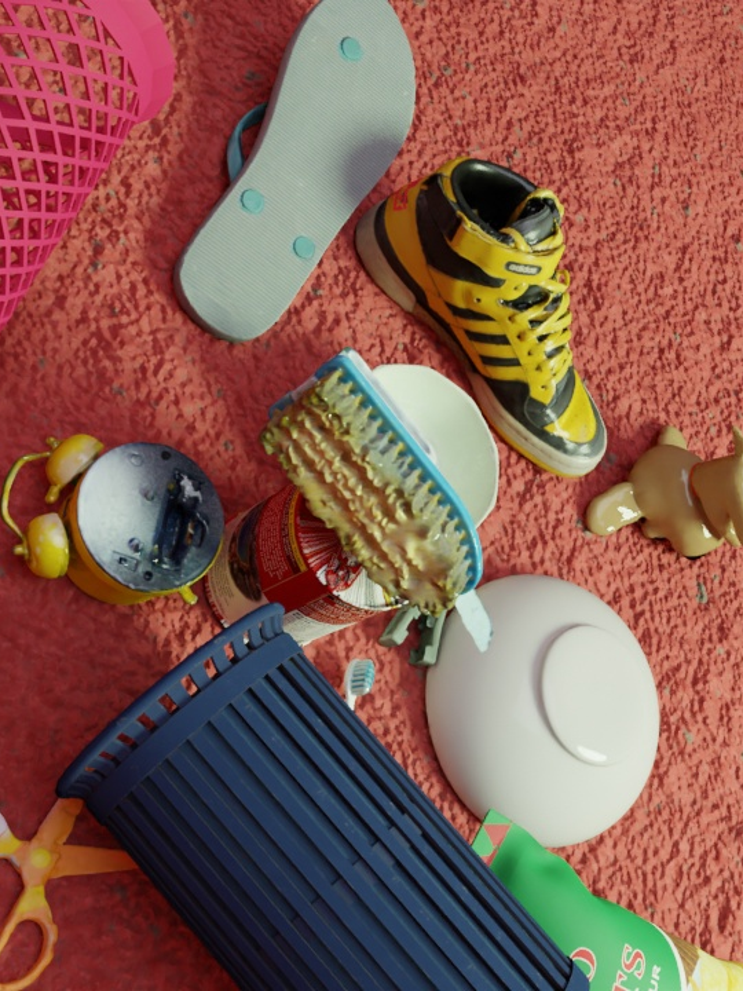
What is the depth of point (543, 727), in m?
0.770
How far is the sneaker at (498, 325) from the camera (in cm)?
84.4
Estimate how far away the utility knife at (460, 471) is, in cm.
73.3
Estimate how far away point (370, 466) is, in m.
0.610
